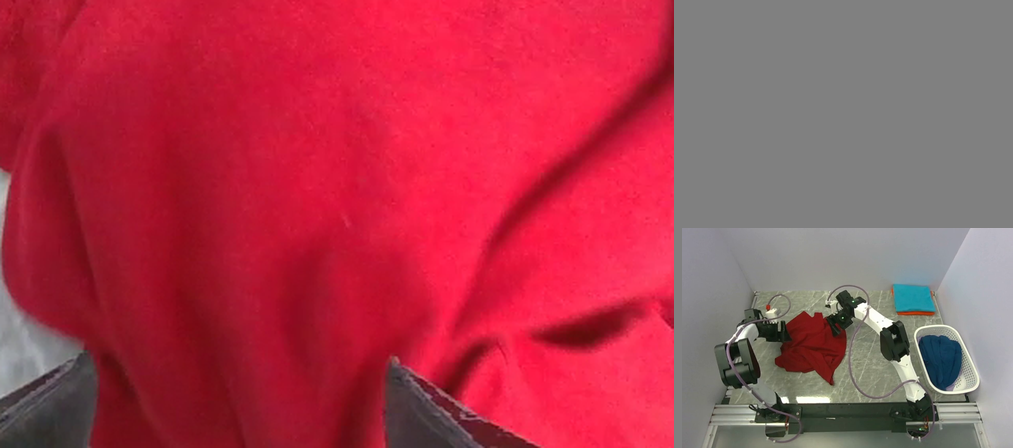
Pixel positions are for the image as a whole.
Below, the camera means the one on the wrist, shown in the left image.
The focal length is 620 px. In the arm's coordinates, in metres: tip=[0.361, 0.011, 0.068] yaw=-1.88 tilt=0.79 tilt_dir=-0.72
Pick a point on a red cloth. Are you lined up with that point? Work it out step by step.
Red cloth: pixel (360, 157)
Where the gripper would land if lowered vertically: (220, 362)
Gap right in the image: about 0.035 m
Gap up in the image: about 0.053 m
Image right, in the arm's axes = (cos(yaw), sin(yaw)) = (cos(-1.88), sin(-1.88)) = (-0.304, -0.953)
Image up, in the arm's axes = (-sin(yaw), cos(yaw)) = (0.953, -0.304)
Move = gap right * image right + gap up * image up = 0.035 * (-0.304, -0.953) + 0.053 * (0.953, -0.304) = (0.040, -0.049) m
Target = tip + move = (0.361, 0.011) + (0.040, -0.049) = (0.401, -0.038) m
Length of the move = sqrt(0.040^2 + (-0.049)^2) = 0.063 m
Lined up (within 0.02 m)? 0.063 >= 0.02, so no
